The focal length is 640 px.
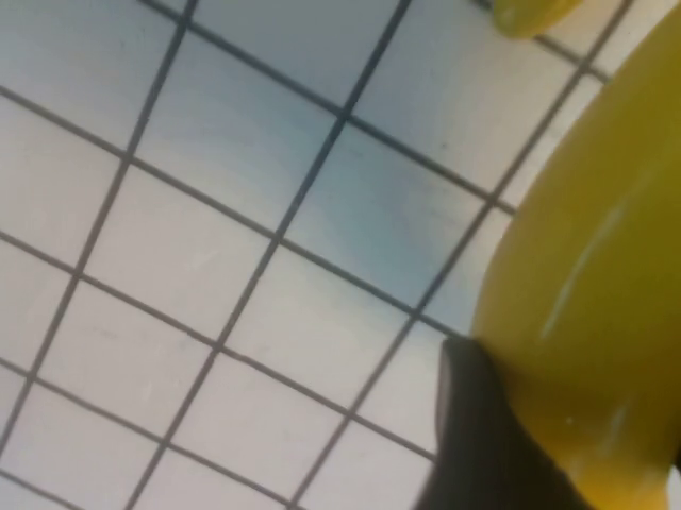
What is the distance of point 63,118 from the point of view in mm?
183

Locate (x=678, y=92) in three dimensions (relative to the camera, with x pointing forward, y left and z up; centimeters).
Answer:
(8.5, -4.6, 2.2)

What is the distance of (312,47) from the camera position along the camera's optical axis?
175mm

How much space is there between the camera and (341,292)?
0.199 m

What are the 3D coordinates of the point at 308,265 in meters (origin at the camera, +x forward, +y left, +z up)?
(0.196, 0.007, -0.001)

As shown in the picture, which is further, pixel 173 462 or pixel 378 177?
pixel 173 462

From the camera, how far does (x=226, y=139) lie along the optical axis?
0.604 feet

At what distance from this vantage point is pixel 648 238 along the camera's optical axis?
0.088 m

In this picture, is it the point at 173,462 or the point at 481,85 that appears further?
the point at 173,462

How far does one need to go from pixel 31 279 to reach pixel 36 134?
0.045 metres

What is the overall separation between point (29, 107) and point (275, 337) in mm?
98

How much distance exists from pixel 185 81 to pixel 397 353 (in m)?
0.104

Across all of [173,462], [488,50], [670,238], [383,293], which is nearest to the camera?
[670,238]

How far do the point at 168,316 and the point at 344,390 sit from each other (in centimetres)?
6.1

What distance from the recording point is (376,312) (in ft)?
0.661

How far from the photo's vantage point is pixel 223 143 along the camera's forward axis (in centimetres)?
18.5

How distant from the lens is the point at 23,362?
21.0cm

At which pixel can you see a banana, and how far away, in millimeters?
[596,298], 92 millimeters
